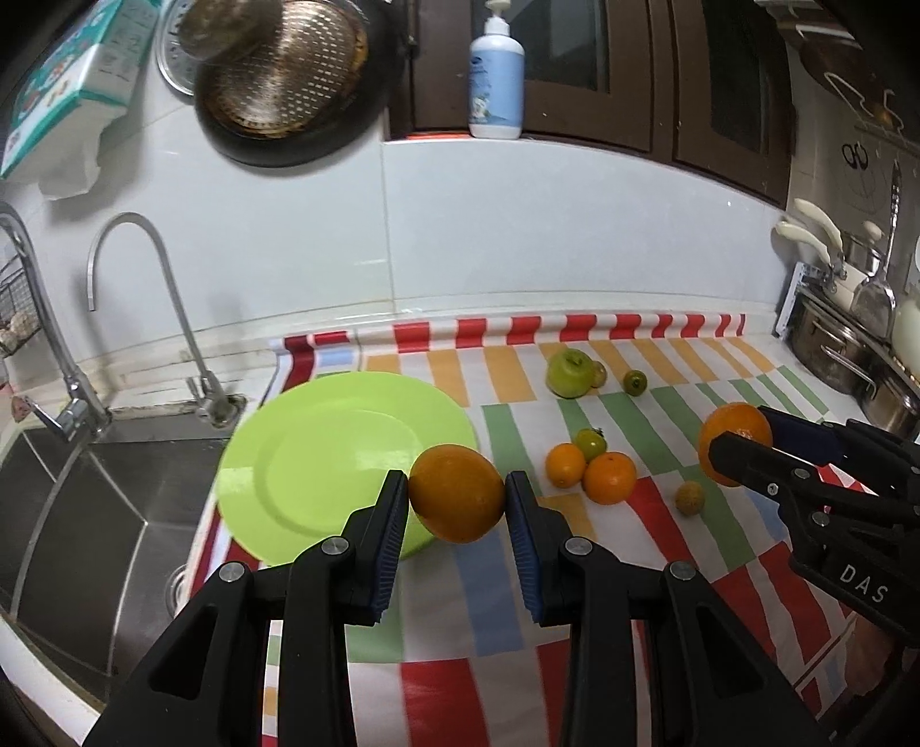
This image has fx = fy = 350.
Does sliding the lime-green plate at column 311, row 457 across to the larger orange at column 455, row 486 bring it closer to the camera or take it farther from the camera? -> Closer.
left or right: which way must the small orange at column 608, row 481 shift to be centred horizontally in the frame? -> Left.
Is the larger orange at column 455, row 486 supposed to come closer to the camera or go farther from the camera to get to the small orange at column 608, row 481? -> Farther.
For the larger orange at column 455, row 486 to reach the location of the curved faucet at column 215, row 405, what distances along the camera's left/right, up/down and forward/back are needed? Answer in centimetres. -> Left 27.2 cm / up 1.4 cm / forward 22.1 cm.
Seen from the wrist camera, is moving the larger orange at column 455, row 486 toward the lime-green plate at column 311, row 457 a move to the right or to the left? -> Left.
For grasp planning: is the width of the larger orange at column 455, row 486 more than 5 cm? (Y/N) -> N.
